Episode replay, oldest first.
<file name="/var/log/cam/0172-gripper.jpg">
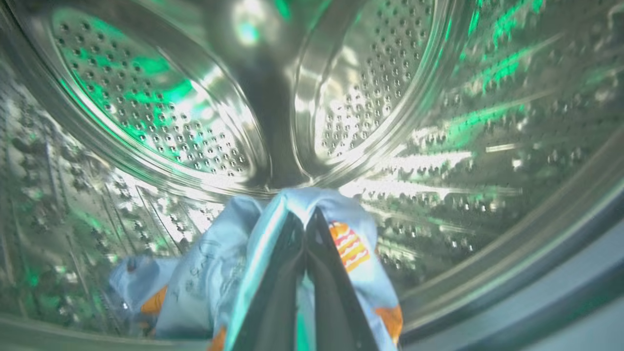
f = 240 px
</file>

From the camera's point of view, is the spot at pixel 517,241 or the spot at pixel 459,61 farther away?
The spot at pixel 459,61.

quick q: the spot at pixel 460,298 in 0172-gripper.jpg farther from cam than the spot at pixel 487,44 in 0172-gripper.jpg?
No.

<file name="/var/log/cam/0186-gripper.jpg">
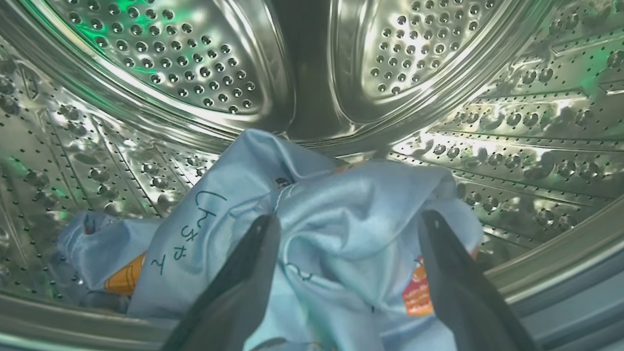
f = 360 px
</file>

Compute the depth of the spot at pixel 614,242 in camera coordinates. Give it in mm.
Approximately 125 millimetres.

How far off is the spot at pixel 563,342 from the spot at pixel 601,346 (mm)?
Approximately 13 millimetres.

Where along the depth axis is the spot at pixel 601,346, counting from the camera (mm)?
Approximately 113 millimetres.

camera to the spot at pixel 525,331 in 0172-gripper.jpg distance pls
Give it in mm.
Approximately 103 millimetres.

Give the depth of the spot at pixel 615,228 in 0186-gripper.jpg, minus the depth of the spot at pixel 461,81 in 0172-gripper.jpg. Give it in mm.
-128 millimetres.

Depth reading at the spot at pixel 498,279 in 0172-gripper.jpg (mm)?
Approximately 122 millimetres.

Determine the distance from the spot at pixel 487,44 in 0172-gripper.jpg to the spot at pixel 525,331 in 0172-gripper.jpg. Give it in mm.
Approximately 249 millimetres.

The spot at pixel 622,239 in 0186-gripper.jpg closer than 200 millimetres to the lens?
Yes.

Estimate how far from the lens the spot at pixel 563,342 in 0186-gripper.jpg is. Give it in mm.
Approximately 123 millimetres.

